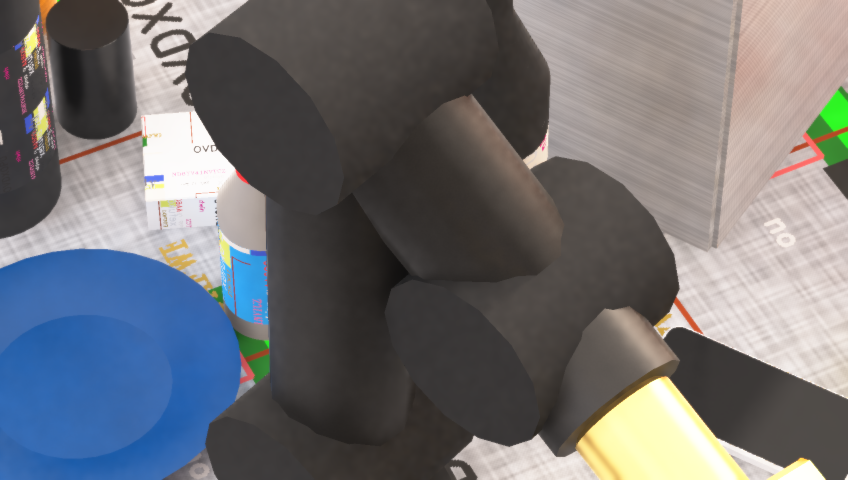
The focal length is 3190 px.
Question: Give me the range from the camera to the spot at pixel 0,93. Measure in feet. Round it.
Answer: 6 feet

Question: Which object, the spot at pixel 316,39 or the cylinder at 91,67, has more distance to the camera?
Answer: the cylinder at 91,67

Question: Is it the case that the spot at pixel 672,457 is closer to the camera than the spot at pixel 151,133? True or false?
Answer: true

